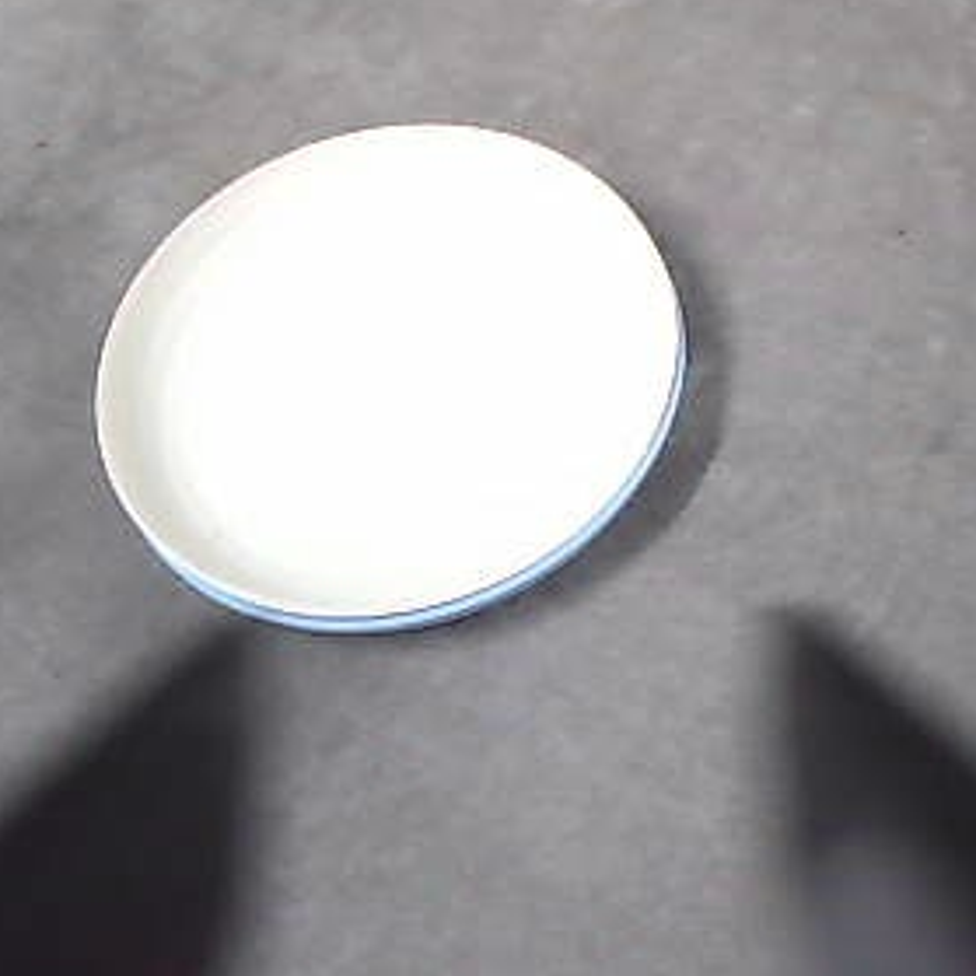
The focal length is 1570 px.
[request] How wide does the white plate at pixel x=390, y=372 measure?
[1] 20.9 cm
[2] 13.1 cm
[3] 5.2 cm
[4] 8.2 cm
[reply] 1
